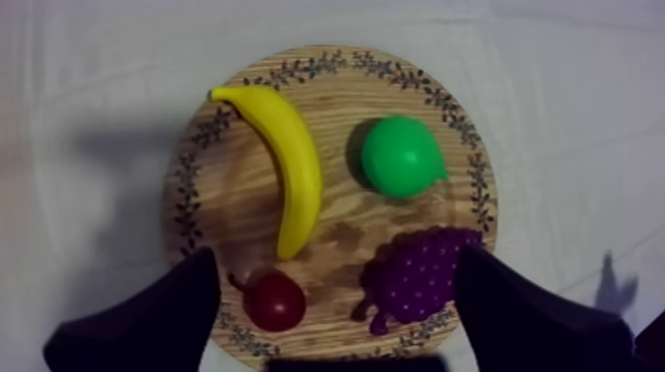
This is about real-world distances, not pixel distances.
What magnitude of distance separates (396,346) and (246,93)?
28.0cm

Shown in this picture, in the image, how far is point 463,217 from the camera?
37.7 cm

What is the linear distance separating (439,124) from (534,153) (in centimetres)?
14.1

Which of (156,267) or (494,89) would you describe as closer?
(156,267)

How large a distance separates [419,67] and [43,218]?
41.3cm

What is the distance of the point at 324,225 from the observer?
0.353 meters

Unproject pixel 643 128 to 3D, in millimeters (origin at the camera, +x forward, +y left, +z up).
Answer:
(467, -512, 100)

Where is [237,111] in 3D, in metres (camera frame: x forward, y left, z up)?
(0.327, 0.084, 0.069)

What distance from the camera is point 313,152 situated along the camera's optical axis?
12.25 inches

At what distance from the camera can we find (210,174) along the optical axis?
323 mm

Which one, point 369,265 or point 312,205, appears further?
point 369,265

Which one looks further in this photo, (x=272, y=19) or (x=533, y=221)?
(x=533, y=221)

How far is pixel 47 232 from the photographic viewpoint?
29.4cm

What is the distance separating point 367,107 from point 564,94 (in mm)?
284

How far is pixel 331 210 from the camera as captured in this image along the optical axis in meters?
0.355

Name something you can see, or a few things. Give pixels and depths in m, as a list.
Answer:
- board (237, 188): 0.333 m
- banana (287, 168): 0.310 m

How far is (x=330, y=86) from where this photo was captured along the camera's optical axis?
1.146ft

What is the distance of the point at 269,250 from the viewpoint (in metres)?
0.341
